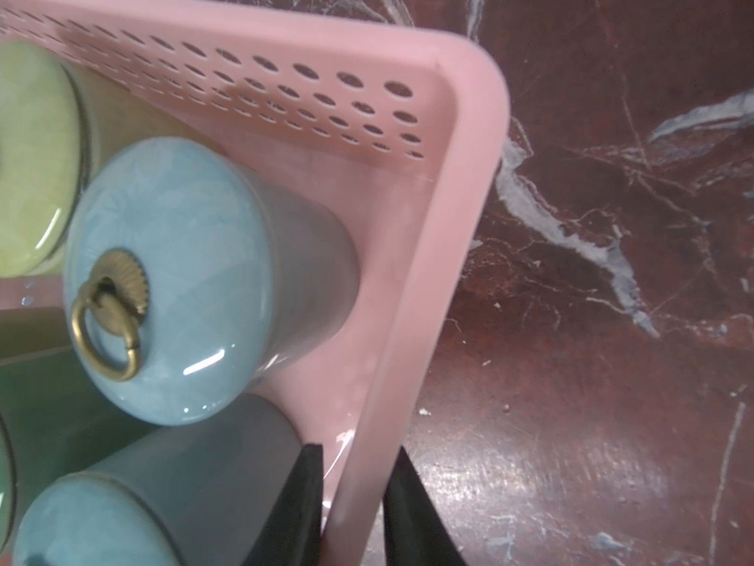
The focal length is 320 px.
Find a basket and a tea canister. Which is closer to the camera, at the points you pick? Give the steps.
Basket: pixel (366, 112), depth ≈ 10.9 cm
Tea canister: pixel (212, 268), depth ≈ 8.3 cm
Depths: 8.3 < 10.9
Answer: tea canister
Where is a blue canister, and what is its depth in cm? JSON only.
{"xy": [175, 503], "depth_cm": 10.8}
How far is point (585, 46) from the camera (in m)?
0.13
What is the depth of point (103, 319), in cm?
8.1
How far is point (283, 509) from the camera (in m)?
0.07
